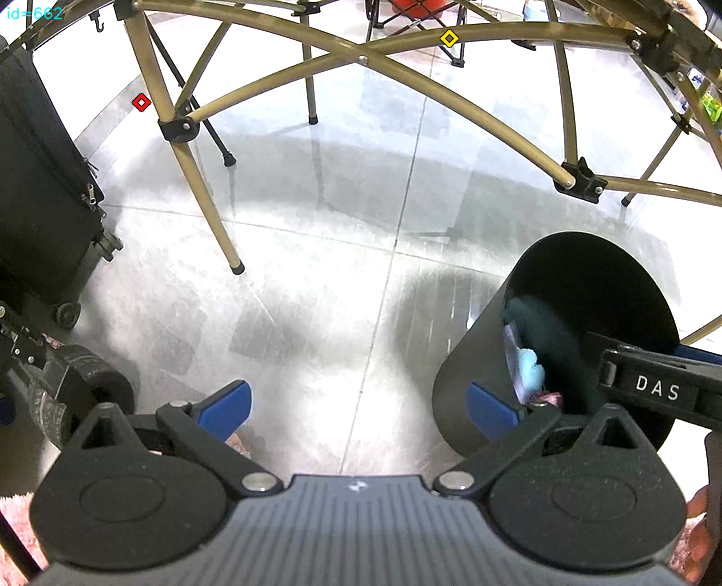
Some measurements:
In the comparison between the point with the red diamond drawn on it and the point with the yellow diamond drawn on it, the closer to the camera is the point with the yellow diamond drawn on it.
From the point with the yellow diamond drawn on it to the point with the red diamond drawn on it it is 1175 millimeters.
